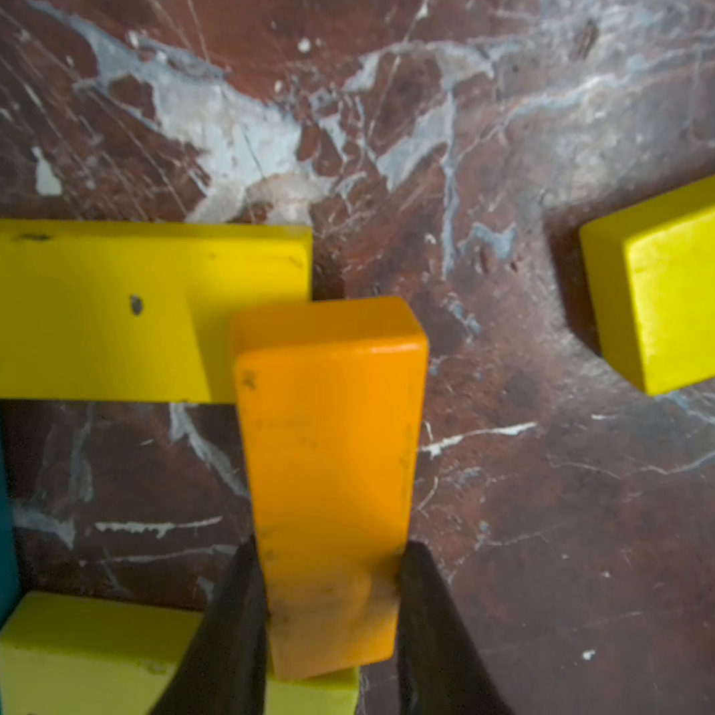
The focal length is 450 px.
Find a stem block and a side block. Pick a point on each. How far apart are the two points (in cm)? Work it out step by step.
Stem block: pixel (98, 655), depth ≈ 10.8 cm
Side block: pixel (28, 309), depth ≈ 7.9 cm
Offset across the image ≈ 7.8 cm
Depth offset = 10.8 − 7.9 = 2.9 cm
Distance = √(offset across the image² + depth offset²) = √(7.8² + 2.9²) = 8.3 cm
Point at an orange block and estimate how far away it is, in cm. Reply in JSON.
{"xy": [331, 468], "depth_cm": 7.6}
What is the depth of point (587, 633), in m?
0.124
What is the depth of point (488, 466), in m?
0.107
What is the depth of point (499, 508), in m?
0.110
